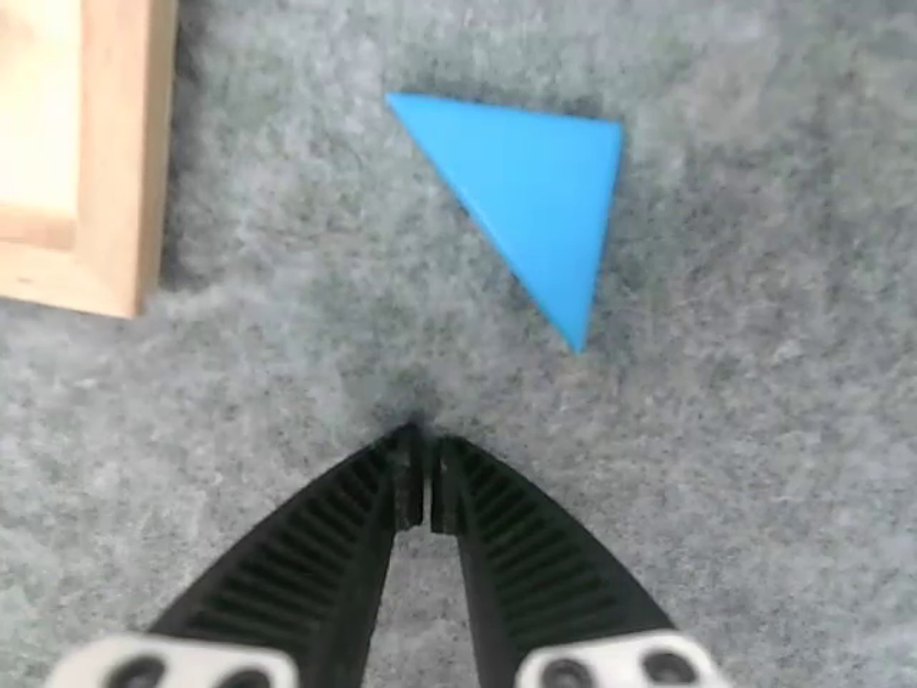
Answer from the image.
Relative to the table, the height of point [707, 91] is 0 mm.
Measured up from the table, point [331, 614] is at 39 mm.
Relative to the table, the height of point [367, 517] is 21 mm.
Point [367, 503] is 17 mm above the table.
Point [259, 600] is 37 mm above the table.
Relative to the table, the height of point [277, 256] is 0 mm.
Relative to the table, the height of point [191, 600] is 38 mm.
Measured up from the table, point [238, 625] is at 42 mm.
